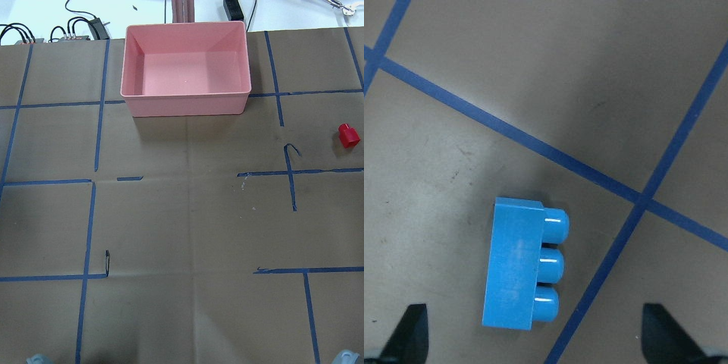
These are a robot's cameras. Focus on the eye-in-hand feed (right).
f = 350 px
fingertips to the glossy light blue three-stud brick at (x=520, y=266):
10 cm
